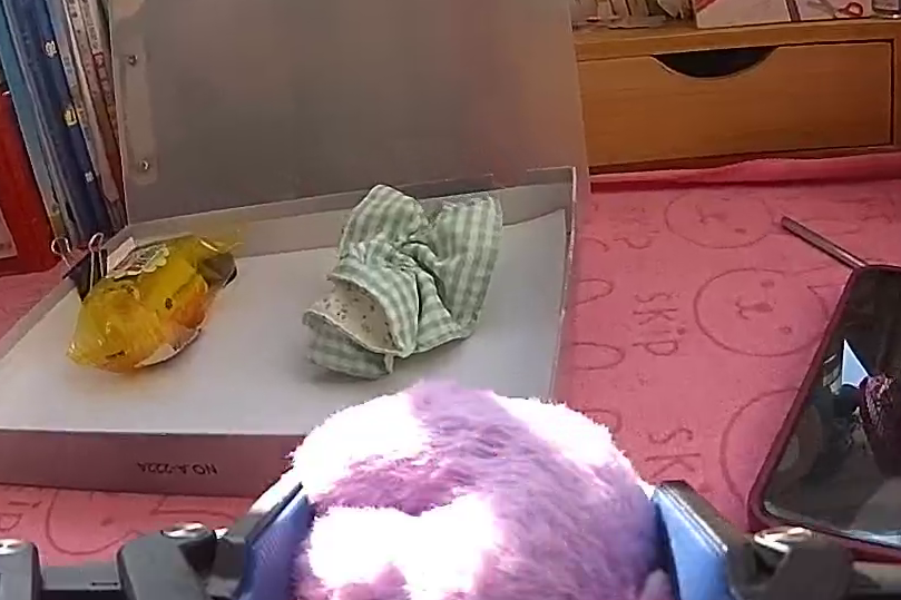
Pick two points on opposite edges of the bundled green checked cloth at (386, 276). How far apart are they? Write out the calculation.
True size ≈ 7.1 cm
Opposite edges: (334, 262), (483, 304)
Size in pixels = sqrt((483 - 334)^2 + (304 - 262)^2) = 155 px
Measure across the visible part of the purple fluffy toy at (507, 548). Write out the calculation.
True size ≈ 5.5 cm
Opposite edges: (305, 547), (659, 550)
Size in pixels = sqrt((659 - 305)^2 + (550 - 547)^2) = 354 px
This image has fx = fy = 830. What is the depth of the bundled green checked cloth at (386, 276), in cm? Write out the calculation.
Distance = focal length * true size / size in pixels = 830 * 7.1 / 155 = 38.0 cm
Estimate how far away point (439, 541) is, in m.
0.117
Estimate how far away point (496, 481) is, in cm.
12.7
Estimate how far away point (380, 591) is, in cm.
11.2
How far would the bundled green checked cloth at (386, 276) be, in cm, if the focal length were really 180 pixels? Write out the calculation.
Distance = focal length * true size / size in pixels = 180 * 7.1 / 155 = 8.2 cm
